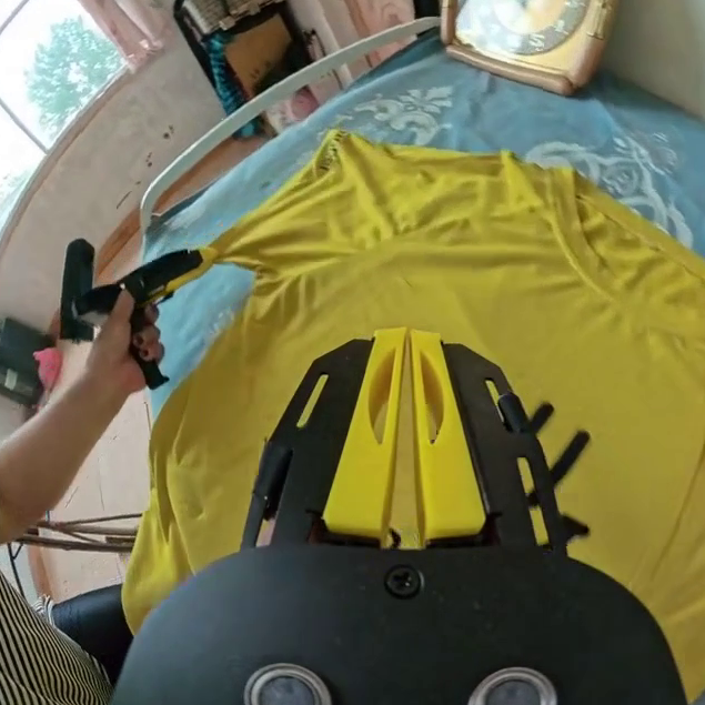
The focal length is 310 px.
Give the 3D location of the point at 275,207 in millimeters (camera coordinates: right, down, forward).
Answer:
(-120, -214, 431)

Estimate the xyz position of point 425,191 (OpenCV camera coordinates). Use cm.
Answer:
(8.4, -19.6, 34.0)

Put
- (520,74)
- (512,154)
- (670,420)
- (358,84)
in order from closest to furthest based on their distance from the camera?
(670,420), (512,154), (520,74), (358,84)

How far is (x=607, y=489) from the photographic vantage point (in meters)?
0.170

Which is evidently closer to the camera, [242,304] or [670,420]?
[670,420]

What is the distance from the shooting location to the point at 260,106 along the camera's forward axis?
0.518 meters

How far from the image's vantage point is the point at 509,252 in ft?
0.885

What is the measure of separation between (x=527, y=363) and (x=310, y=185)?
0.387 m

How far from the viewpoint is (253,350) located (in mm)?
351

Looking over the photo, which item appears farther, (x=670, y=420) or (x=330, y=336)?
(x=330, y=336)

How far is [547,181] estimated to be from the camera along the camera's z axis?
0.267 meters

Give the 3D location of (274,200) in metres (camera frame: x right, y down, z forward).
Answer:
(-0.127, -0.232, 0.445)

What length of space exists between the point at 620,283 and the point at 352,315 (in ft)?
0.884

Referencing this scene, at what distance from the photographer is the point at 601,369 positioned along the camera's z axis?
202mm

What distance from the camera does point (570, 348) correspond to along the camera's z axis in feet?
0.719

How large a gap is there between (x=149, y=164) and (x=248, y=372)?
2820 millimetres

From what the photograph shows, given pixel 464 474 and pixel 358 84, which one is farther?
pixel 358 84

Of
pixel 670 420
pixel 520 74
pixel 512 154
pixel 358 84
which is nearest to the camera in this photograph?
pixel 670 420

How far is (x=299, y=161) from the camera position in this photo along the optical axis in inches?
19.70

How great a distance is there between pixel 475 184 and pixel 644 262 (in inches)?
8.30

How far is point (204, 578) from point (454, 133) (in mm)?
525

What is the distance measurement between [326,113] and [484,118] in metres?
0.341

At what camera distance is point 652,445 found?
0.163 m
